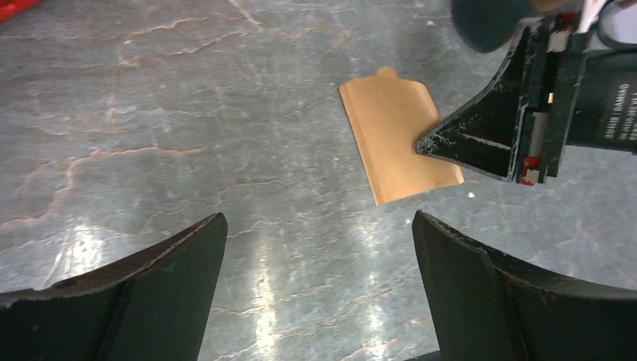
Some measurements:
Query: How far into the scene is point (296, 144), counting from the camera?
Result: ~27.3 cm
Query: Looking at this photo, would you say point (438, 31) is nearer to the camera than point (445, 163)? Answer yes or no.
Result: no
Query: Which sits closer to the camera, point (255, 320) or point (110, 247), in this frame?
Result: point (110, 247)
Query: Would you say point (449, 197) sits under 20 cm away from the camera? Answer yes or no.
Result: no
